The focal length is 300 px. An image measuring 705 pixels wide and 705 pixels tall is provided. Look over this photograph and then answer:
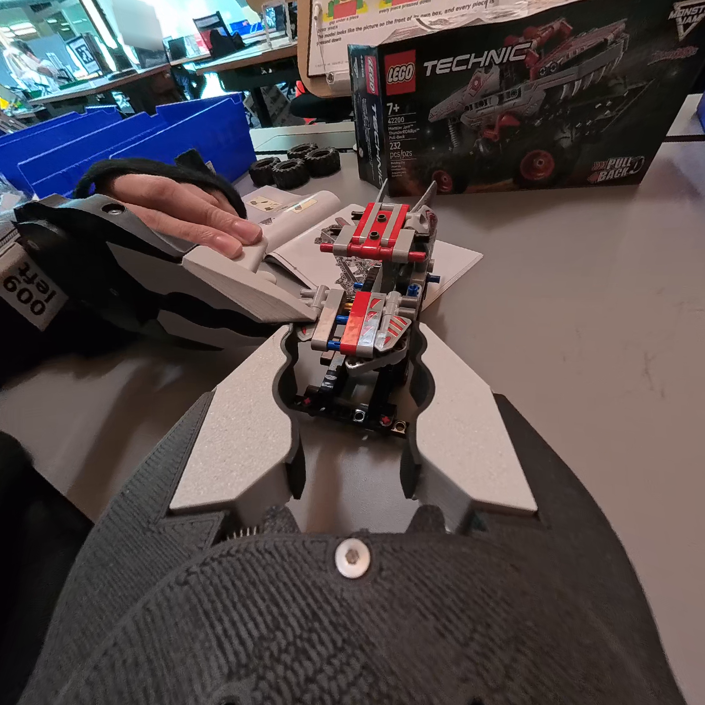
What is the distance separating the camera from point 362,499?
0.16 metres

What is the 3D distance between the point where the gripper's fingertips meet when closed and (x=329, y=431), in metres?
0.08

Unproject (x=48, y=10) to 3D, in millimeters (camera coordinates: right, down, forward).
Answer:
(-3622, -4068, 3522)

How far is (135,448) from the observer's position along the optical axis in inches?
8.17

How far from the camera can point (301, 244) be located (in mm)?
328

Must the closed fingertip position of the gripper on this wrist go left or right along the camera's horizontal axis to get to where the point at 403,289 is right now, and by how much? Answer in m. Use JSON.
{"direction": "right", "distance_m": 0.029}

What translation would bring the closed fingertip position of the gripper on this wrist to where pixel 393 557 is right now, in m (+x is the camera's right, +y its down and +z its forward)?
(0.007, 0.049, -0.103)

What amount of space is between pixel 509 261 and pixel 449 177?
15.2 cm

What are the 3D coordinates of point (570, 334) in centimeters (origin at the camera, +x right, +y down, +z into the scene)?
(15.1, -1.3, 20.5)

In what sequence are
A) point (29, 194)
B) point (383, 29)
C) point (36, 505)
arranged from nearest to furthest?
point (36, 505) → point (383, 29) → point (29, 194)

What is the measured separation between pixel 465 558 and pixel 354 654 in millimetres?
22

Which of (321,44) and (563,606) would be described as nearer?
(563,606)

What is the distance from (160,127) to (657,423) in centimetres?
83.4

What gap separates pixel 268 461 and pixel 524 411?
0.16 m

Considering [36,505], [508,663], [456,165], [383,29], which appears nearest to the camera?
[508,663]

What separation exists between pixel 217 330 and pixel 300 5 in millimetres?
542

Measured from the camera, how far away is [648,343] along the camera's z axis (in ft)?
0.62

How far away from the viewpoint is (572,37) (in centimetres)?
24.2

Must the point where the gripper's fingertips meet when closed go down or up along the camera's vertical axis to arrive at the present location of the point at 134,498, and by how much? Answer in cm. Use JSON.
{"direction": "down", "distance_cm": 4.5}

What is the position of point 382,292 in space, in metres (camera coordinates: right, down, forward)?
(0.018, -0.035, 0.171)

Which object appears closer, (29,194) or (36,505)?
(36,505)

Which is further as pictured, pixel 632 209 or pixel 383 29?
pixel 383 29

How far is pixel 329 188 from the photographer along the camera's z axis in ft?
1.43

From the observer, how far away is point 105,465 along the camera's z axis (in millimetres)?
203

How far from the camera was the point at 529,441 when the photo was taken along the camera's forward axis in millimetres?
75

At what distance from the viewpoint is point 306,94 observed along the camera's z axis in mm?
1987

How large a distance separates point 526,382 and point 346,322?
0.12 m
